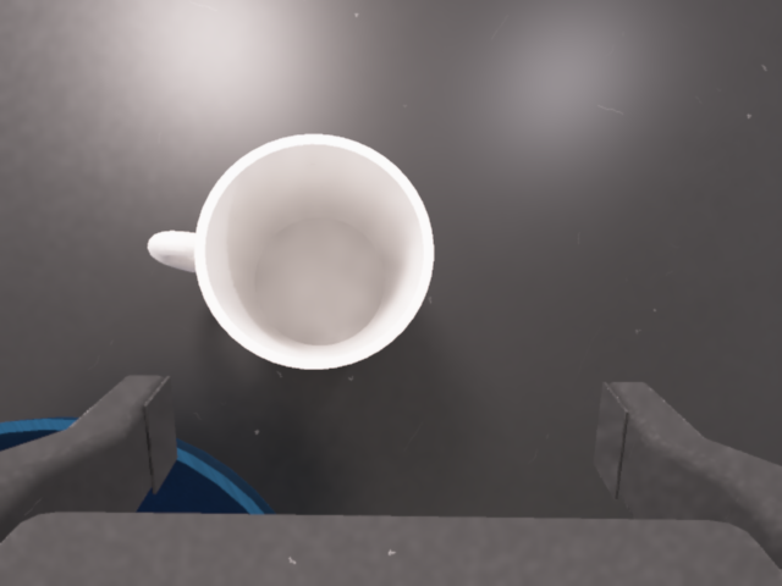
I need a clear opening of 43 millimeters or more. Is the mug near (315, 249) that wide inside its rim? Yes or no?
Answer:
Yes
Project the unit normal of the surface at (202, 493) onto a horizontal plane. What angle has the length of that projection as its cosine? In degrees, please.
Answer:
39 degrees
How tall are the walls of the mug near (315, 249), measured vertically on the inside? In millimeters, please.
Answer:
111 millimeters
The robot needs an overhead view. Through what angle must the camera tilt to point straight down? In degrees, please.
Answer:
8 degrees
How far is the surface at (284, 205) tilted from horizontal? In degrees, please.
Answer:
85 degrees
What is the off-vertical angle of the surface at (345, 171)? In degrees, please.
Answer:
2 degrees
